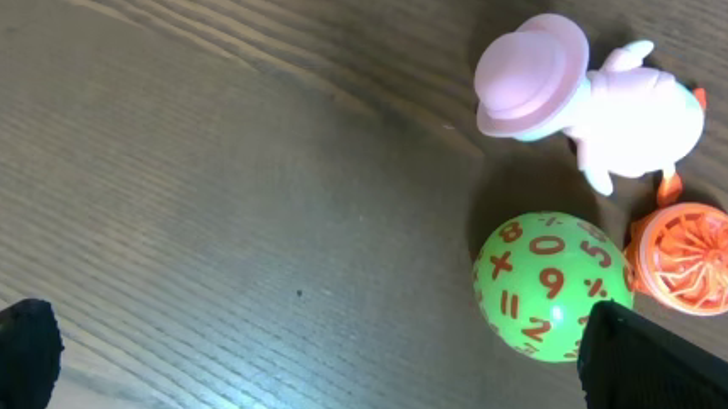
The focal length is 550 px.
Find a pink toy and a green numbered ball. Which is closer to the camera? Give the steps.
Pink toy: at (628, 112), depth ≈ 25.8 cm
Green numbered ball: at (548, 263), depth ≈ 22.5 cm
Compare the depths: 22.5 < 25.8
Closer to the camera: green numbered ball
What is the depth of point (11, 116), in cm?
32.2
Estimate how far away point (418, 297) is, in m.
0.29
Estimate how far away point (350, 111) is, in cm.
30.8
